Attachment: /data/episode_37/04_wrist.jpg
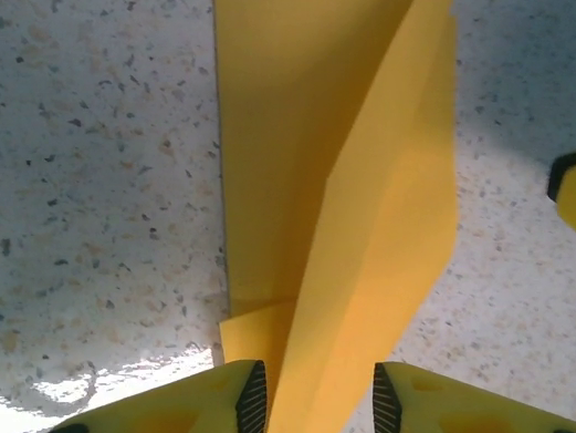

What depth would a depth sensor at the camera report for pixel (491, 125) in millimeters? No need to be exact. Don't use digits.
one hundred seventy-five millimetres
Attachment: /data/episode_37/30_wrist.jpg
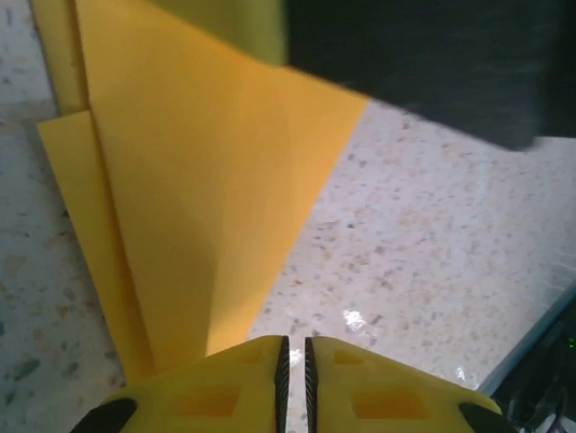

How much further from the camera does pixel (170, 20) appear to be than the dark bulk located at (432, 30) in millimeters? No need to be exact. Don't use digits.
thirty-two millimetres
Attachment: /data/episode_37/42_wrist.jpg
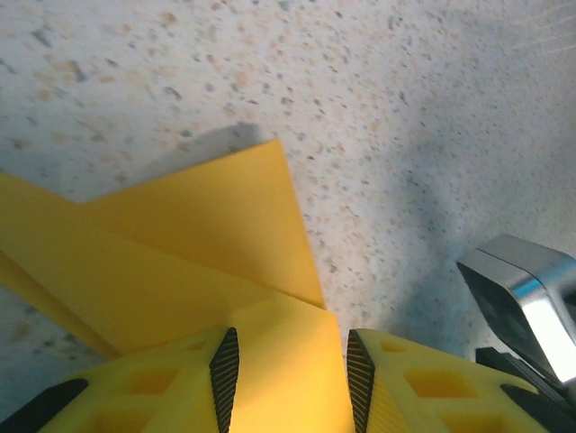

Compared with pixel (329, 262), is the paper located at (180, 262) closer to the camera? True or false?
true
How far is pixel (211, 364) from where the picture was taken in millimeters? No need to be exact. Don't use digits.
sixty-nine millimetres
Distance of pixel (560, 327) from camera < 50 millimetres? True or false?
false
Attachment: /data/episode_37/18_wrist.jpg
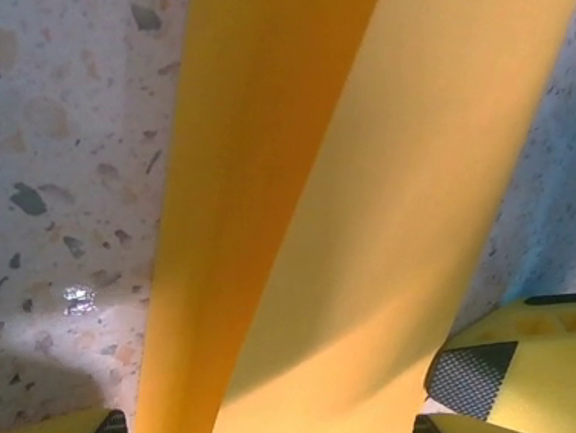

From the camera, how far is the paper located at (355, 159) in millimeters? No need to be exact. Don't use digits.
ninety-seven millimetres
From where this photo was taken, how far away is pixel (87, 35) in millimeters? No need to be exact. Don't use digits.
sixty-nine millimetres
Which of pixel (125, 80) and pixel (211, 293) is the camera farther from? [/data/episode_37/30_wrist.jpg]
pixel (211, 293)
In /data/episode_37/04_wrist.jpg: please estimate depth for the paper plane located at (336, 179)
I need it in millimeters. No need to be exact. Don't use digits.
one hundred thirty-nine millimetres
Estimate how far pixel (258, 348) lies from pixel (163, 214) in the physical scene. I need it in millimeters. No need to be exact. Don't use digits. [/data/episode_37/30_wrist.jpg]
thirty-four millimetres
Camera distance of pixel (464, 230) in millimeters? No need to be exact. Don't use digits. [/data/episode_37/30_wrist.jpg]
one hundred ninety-six millimetres
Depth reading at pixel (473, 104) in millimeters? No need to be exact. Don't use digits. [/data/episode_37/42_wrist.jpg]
two hundred twelve millimetres
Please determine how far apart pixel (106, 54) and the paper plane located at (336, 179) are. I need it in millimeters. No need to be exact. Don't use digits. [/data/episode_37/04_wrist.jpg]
seventy-four millimetres
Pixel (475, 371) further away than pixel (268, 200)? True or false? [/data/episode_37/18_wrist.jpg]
true
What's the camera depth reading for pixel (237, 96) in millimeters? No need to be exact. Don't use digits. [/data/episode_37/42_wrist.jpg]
one hundred five millimetres
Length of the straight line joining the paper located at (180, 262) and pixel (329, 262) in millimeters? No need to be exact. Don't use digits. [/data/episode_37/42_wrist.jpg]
sixty millimetres
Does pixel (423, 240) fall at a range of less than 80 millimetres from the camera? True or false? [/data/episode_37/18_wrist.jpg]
false
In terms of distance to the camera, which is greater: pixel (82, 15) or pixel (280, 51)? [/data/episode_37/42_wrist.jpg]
pixel (280, 51)
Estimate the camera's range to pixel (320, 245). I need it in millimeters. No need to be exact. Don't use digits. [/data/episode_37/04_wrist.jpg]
one hundred forty-two millimetres
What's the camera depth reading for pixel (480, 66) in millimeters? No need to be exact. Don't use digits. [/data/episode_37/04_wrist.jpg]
one hundred seventy millimetres
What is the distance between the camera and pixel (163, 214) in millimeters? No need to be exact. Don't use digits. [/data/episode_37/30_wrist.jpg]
ninety millimetres
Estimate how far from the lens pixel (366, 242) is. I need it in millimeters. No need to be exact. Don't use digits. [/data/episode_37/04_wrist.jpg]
one hundred fifty-five millimetres
